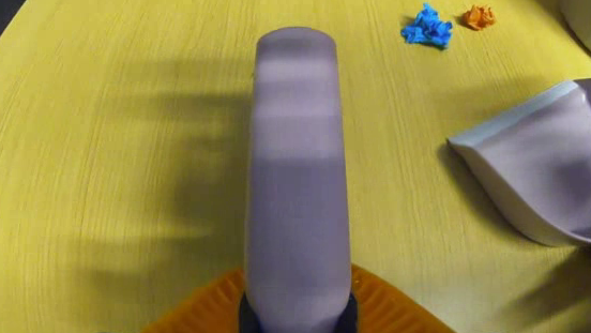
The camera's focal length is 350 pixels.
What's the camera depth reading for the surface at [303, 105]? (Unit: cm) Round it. 12
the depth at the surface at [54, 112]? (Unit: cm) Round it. 24
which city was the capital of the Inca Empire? Cusco
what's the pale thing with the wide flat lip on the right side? It's a pale lilac-grey dustpan, partly cut off by the edge of the photo.
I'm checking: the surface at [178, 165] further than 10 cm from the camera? Yes.
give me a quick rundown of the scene A pale lilac handle with orange bristles at its lower end fills the middle of the view, over a yellow wood-grain surface. A dustpan sits on the right, and a blue and an orange crumpled scrap lie near the top. Soft shadows fall across the left side.
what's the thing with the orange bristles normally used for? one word Sweeping
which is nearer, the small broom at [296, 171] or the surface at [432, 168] small broom at [296, 171]
